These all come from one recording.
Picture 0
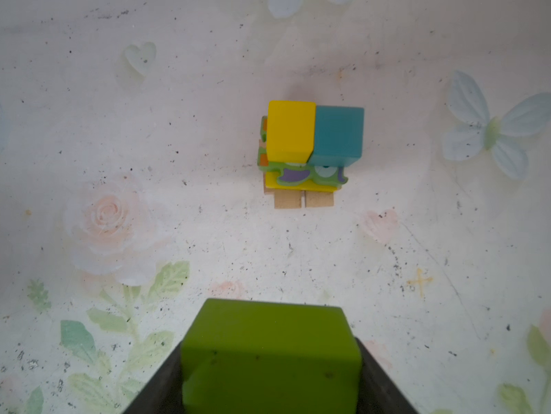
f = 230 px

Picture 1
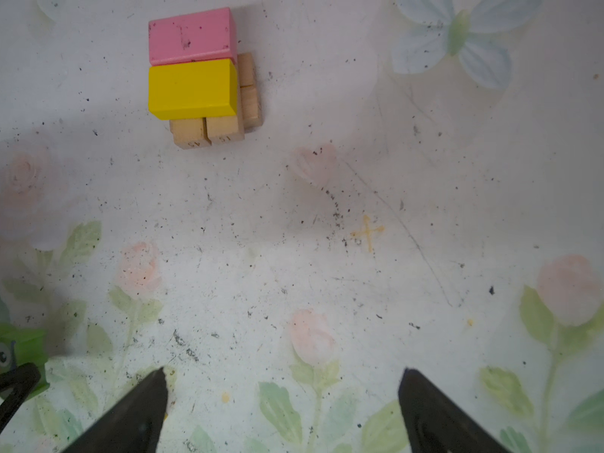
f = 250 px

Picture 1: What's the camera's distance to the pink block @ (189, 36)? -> 17.4 cm, roughly.
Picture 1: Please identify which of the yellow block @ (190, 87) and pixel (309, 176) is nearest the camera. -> The yellow block @ (190, 87) is in front.
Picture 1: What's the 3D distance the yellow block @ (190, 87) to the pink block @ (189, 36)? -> Best guess: 3.3 cm.
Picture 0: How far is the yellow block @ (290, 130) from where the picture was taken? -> It's 14.7 cm away.
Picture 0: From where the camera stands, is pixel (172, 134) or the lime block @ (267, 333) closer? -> The nearer one is the lime block @ (267, 333).
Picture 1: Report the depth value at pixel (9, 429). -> Roughly 21.5 cm from the viewpoint.
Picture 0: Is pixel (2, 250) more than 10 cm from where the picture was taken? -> Yep
